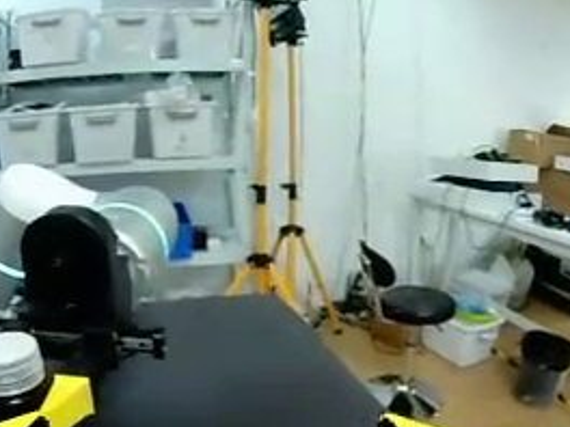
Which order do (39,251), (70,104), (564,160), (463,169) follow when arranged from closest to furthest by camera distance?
(39,251)
(70,104)
(463,169)
(564,160)

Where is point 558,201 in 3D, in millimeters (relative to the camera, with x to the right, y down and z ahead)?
(1790, -125, 2589)

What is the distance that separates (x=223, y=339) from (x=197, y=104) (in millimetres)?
1266

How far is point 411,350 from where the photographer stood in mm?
1793

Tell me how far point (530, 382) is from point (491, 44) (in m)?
2.230

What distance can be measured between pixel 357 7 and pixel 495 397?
216.6 cm

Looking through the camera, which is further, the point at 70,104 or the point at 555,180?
the point at 555,180

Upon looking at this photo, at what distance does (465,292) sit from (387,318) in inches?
48.38

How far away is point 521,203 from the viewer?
195.3 cm

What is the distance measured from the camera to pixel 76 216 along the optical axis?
0.911 feet

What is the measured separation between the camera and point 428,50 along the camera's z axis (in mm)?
2649

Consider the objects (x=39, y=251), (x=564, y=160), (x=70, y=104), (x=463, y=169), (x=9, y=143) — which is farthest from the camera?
(x=564, y=160)

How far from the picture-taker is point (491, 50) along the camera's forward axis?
2812 mm

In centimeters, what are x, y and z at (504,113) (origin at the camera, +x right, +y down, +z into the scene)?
(156.8, -73.6, 292.5)

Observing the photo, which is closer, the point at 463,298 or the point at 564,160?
the point at 463,298

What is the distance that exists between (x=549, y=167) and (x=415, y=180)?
0.995 meters

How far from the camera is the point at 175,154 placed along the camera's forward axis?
1779 millimetres

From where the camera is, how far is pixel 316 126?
2.494 metres

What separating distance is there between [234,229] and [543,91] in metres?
2.618

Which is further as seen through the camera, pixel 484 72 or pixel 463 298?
pixel 484 72

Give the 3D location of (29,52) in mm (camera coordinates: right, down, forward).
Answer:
(-986, -677, 1533)

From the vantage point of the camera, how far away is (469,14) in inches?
106.89

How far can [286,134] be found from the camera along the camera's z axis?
238.2cm
